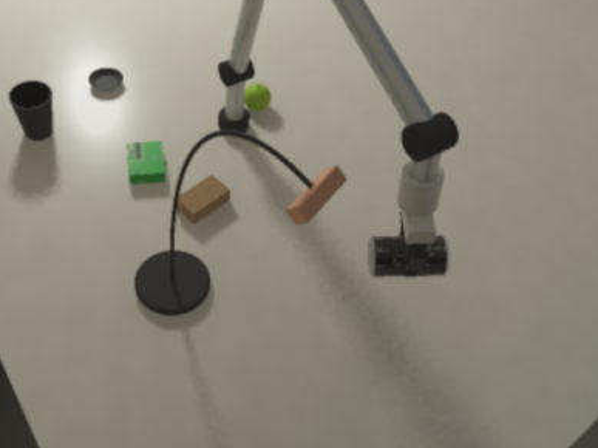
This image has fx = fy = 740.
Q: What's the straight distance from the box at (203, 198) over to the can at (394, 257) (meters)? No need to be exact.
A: ~0.4 m.
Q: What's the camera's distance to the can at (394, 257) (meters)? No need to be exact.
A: ~1.2 m.
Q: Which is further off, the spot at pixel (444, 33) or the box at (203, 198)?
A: The spot at pixel (444, 33).
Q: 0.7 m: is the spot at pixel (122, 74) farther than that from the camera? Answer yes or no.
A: Yes.
